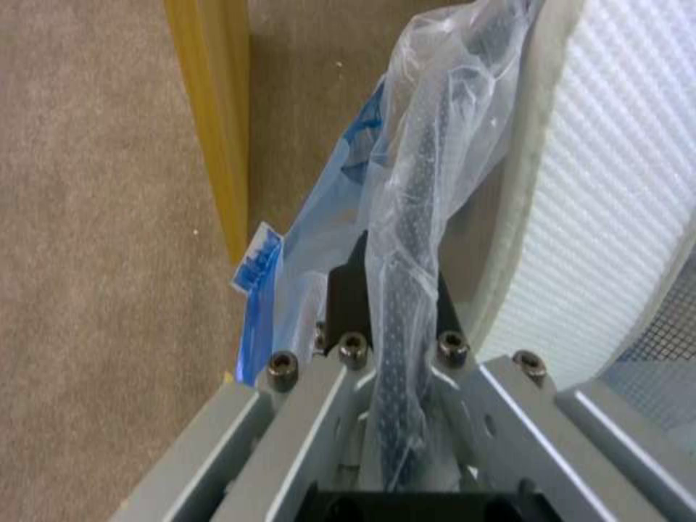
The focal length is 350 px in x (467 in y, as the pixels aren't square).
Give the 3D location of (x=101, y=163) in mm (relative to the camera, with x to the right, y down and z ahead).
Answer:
(-406, -124, 580)

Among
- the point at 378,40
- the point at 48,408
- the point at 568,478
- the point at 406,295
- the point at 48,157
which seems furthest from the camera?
the point at 378,40

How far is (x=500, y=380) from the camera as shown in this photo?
3.26 inches

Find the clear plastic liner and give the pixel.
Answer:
(428, 180)

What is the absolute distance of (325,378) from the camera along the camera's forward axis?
0.09 m

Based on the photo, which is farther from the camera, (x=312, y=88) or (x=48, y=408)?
(x=312, y=88)

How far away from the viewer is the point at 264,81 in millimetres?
678

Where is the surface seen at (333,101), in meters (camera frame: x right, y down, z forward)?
(-0.026, -0.234, 0.680)

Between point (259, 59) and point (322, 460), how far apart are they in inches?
28.34

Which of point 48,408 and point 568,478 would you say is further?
point 48,408

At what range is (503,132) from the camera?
5.18 inches

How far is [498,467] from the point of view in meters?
0.08

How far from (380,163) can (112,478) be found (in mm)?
486

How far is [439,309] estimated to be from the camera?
11.0 centimetres

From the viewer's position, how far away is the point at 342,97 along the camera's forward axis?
68.5 centimetres

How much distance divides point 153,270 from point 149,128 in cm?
20.8

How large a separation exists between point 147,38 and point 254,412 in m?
0.78

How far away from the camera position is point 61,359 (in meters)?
0.47
